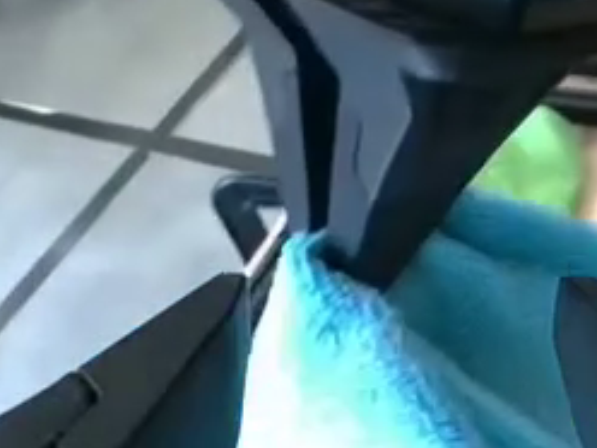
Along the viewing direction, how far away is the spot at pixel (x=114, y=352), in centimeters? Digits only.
8.1
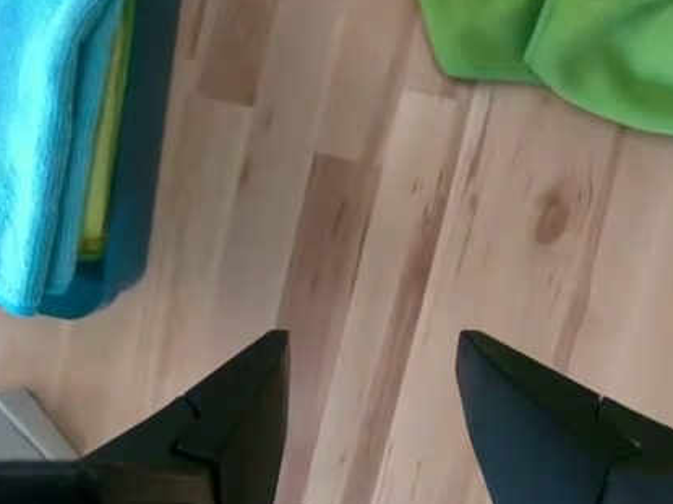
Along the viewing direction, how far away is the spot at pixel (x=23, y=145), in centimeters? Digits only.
24.5
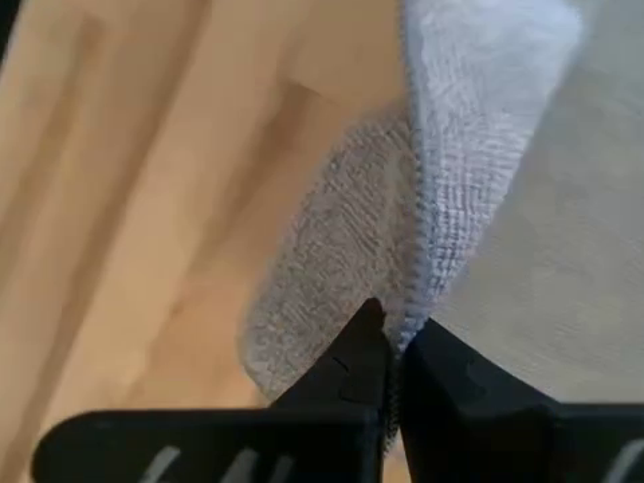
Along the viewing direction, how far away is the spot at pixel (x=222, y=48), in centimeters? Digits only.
17.9
